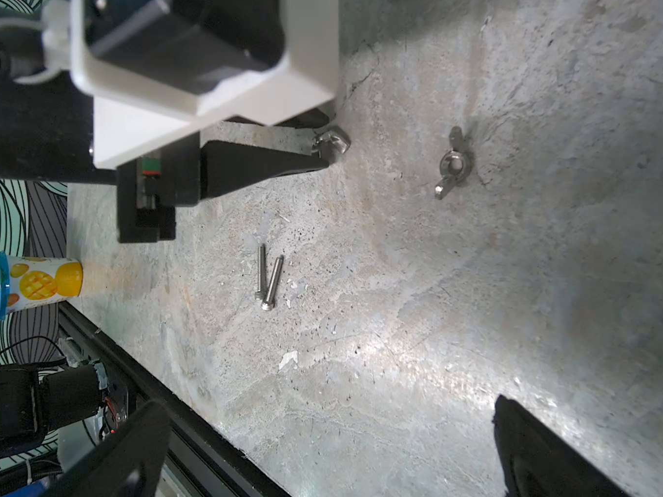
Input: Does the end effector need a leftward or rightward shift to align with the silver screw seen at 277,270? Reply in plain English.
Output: My answer: left.
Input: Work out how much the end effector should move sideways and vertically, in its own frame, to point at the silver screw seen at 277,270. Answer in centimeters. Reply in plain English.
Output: It's 3.2 cm to the left and 3.3 cm down.
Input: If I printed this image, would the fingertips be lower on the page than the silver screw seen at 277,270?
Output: Yes.
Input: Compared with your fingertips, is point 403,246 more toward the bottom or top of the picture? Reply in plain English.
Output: Point 403,246 is closer to the top edge than the fingertips.
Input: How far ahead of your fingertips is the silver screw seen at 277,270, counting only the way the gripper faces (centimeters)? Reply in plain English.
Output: Close to 12.5 cm.
